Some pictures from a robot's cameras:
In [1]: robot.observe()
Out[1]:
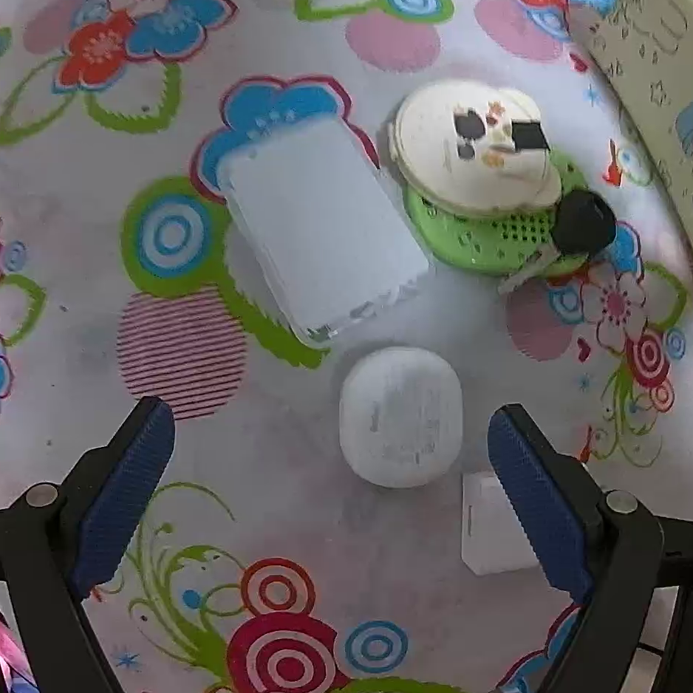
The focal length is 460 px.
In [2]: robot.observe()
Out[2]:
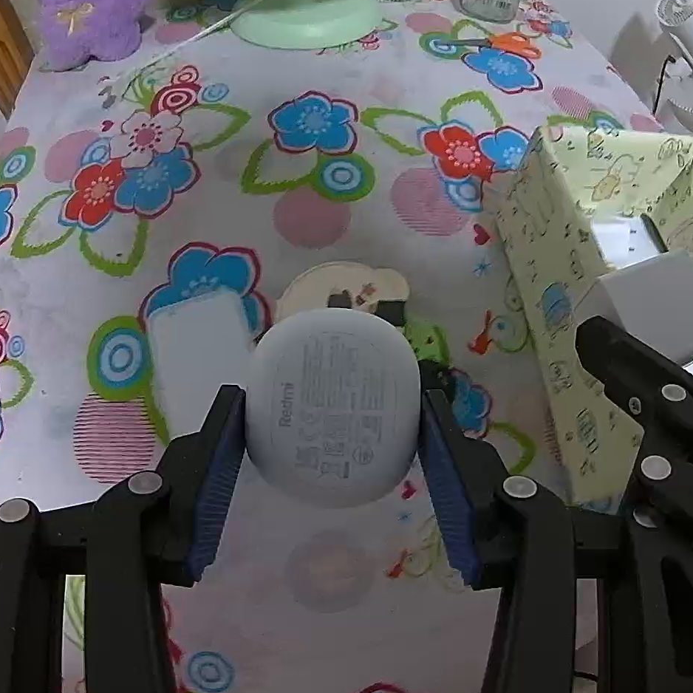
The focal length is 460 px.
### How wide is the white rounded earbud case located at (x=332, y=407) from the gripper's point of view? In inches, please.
about 1.7 inches

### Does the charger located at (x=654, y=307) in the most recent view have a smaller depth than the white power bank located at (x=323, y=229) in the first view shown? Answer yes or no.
yes

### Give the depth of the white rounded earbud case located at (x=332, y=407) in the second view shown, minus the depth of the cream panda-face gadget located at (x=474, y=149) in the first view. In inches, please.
-3.3 inches

